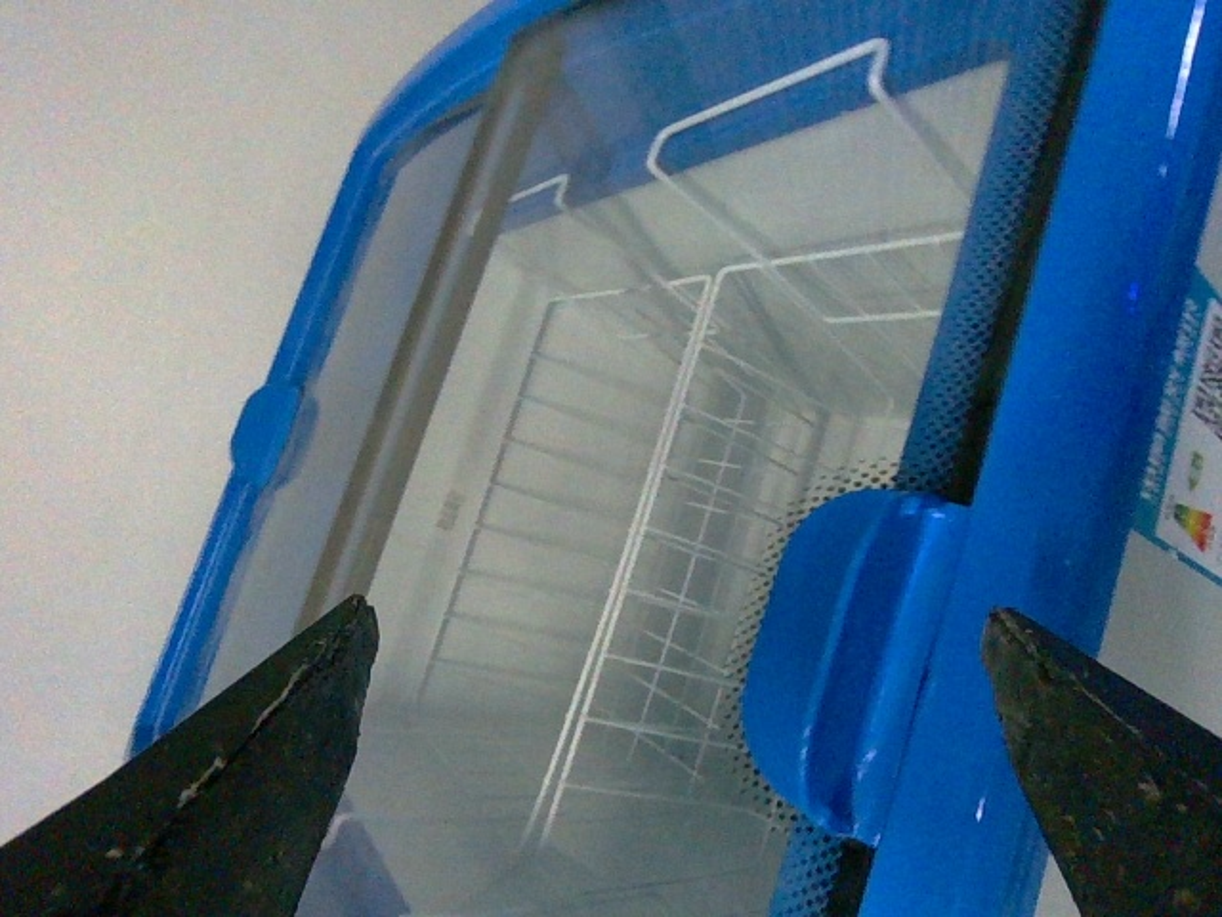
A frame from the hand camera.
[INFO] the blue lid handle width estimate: 3.6cm
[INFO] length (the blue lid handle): 7.3cm
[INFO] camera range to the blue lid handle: 16.2cm
